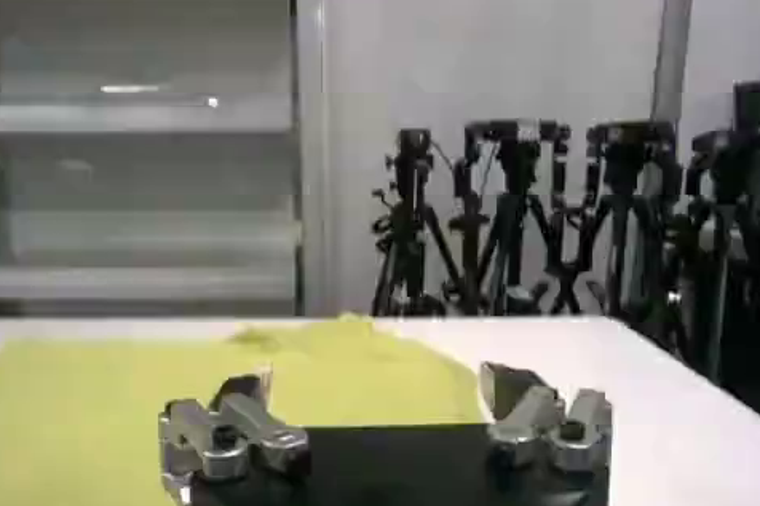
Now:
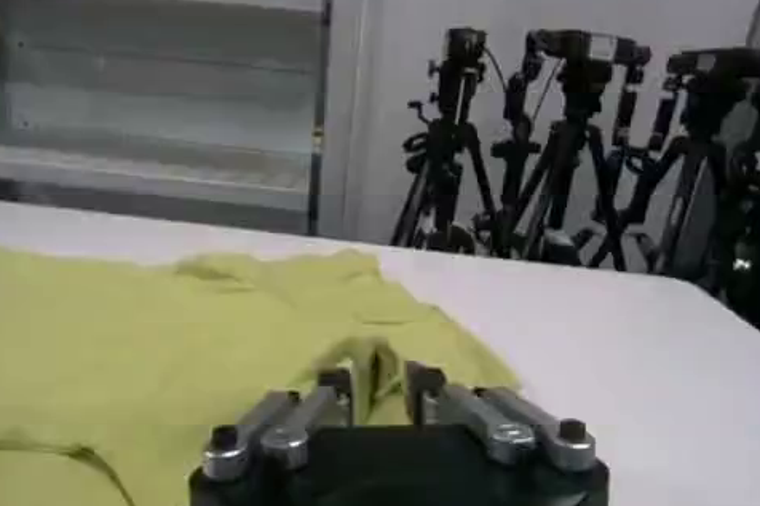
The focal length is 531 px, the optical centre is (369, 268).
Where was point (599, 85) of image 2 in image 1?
[531, 161]
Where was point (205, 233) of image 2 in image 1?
[219, 323]
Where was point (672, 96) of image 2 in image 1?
[596, 161]
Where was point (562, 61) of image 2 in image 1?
[498, 144]
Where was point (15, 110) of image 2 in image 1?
[16, 236]
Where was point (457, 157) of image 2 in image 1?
[419, 234]
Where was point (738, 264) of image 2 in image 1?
[671, 297]
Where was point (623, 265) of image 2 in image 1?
[578, 310]
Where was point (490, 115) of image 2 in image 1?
[444, 195]
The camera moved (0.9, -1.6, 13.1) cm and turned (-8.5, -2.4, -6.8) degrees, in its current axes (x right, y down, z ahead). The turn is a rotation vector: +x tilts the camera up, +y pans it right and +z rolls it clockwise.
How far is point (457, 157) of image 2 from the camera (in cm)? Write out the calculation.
Match in image 1: (419, 234)
Lens distortion: small
Without the rotation = (419, 234) rotated by (8.5, 2.4, 6.8) degrees = (451, 161)
Parallax in x = 451 - 457 = -6 px, too small to triangulate
Estimated depth: about 101.7 cm
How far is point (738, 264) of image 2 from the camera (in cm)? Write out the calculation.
Match in image 1: (671, 297)
Lens distortion: small
Without the rotation = (671, 297) rotated by (8.5, 2.4, 6.8) degrees = (699, 256)
Parallax in x = 699 - 738 = -39 px
Pixels from centre = 699 - 369 = 330 px
Depth = (focal length * move right - pixels from centre * move ahead) / parallax = (531 * 0.9 - 330 * 13.1) / (-39) = (477.9 - 4323) / (-39) = -3845.1 / (-39) = 98.6 cm
